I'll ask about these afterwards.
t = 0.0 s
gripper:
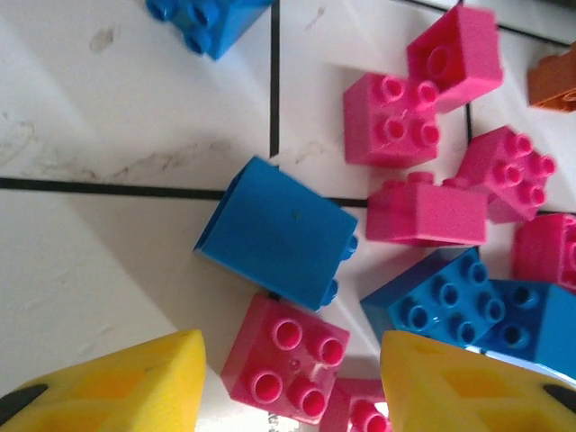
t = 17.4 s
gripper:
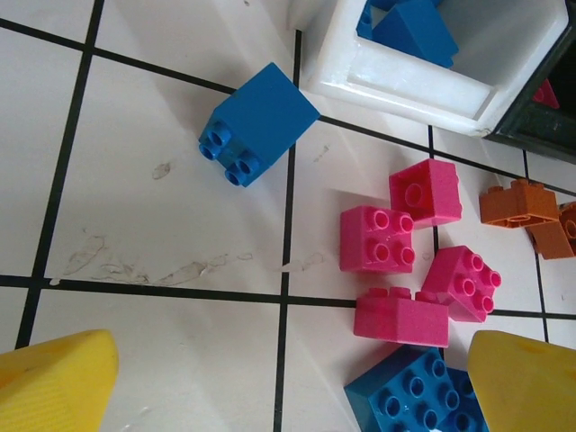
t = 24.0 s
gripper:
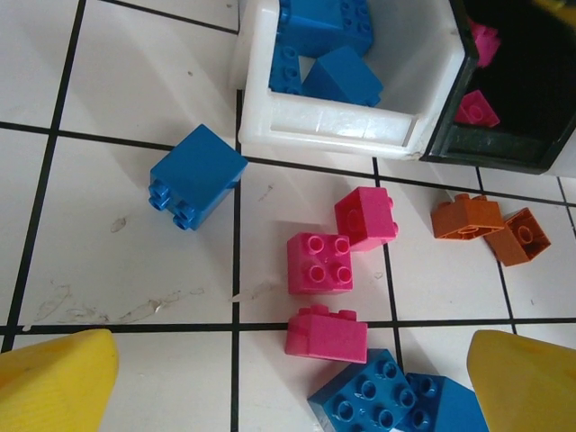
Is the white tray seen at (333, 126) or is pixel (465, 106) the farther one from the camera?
pixel (465, 106)

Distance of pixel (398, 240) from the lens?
9.5 inches

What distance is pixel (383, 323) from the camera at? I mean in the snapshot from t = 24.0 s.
8.5 inches

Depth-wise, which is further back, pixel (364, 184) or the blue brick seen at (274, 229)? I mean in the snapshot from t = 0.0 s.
pixel (364, 184)

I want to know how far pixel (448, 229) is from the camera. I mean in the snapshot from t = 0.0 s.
4.8 inches

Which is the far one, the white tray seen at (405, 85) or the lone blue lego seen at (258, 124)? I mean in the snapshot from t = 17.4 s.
the white tray

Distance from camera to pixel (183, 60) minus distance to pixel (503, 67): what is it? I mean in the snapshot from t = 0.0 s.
-2.2 inches

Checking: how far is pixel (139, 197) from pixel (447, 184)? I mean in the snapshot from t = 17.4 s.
6.0 inches

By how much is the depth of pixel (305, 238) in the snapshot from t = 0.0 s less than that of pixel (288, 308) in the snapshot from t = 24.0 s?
3.7 inches

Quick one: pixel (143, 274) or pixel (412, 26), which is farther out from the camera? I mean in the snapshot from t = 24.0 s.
pixel (412, 26)

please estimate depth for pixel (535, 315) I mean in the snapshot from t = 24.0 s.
10.3 inches

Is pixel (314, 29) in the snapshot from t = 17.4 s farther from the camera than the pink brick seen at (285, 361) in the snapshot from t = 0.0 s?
yes

